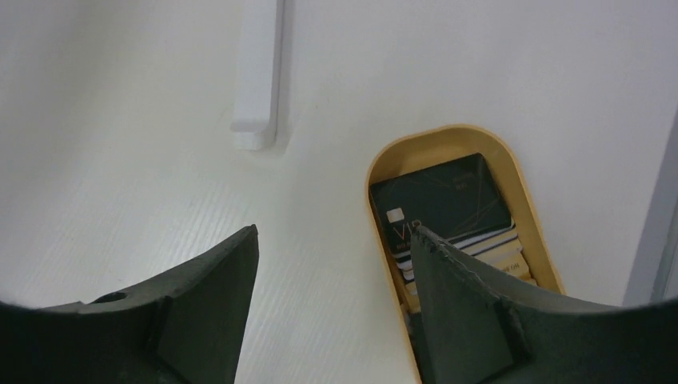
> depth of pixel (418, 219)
9.5 inches
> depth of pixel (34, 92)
11.6 inches
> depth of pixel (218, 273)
3.8 inches
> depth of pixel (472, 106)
10.8 inches
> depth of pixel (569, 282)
9.8 inches
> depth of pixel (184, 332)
3.0 inches
